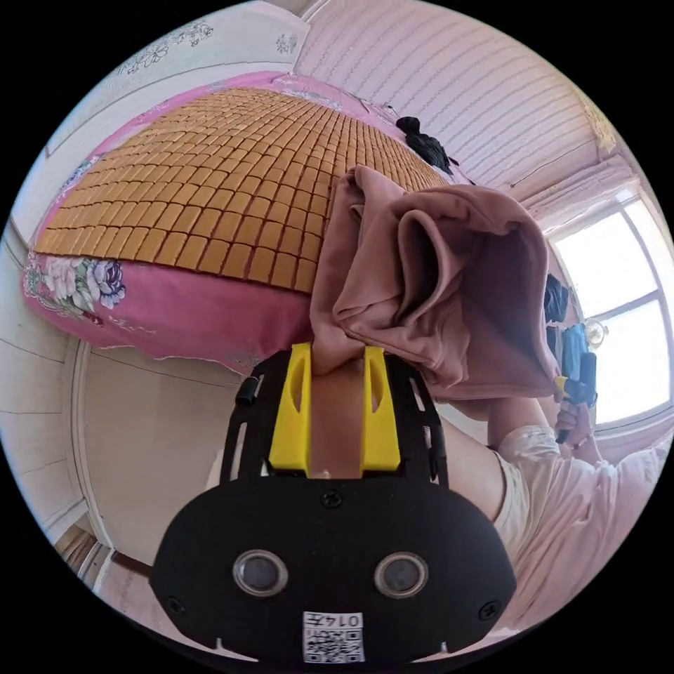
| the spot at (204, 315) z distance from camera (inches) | 6.7 |
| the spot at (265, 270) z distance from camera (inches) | 7.1 |
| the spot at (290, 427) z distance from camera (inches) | 2.8 |
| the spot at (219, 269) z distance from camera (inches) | 6.4 |
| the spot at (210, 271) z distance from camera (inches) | 6.2 |
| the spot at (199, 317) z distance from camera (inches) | 6.6 |
